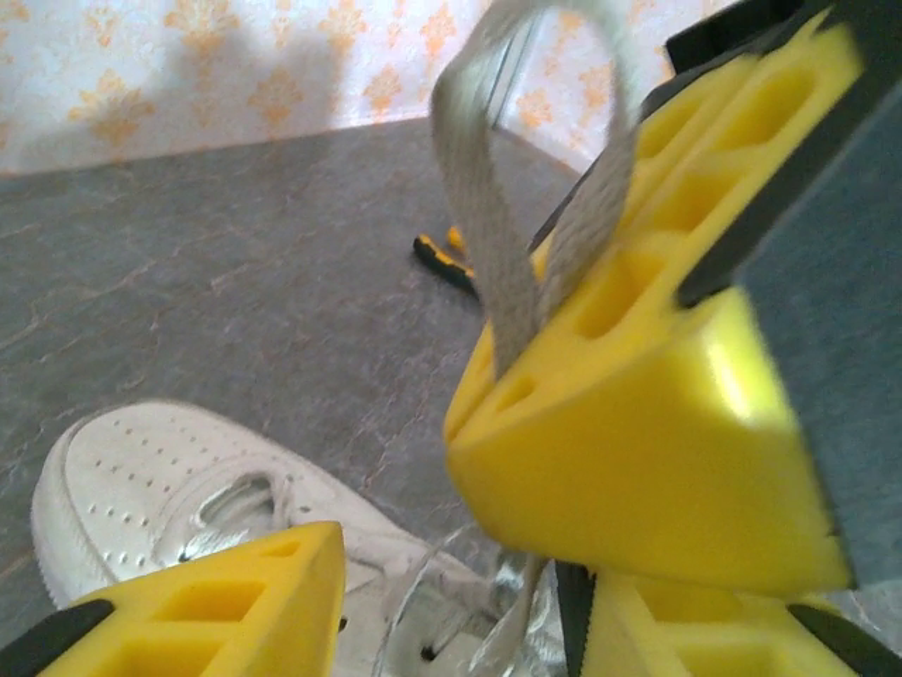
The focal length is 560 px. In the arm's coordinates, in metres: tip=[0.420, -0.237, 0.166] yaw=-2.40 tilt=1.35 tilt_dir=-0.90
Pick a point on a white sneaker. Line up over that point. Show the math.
White sneaker: pixel (151, 485)
Spot straight below the gripper: (451, 545)
Gap right in the picture ~ -0.073 m
Gap up in the picture ~ 0.057 m
Picture right, in the arm's axes = (cos(yaw), sin(yaw)) = (cos(-2.40), sin(-2.40)) = (-0.737, -0.675)
Picture up, in the arm's axes = (-sin(yaw), cos(yaw)) = (0.675, -0.737)
Move = gap right * picture right + gap up * picture up = -0.073 * (-0.737, -0.675) + 0.057 * (0.675, -0.737) = (0.092, 0.007) m
New position = tip + move = (0.420, -0.237) + (0.092, 0.007) = (0.512, -0.230) m
Length of the move = sqrt(0.092**2 + 0.007**2) = 0.092 m
Lined up already (within 0.02 m)? 0.092 >= 0.02, so no
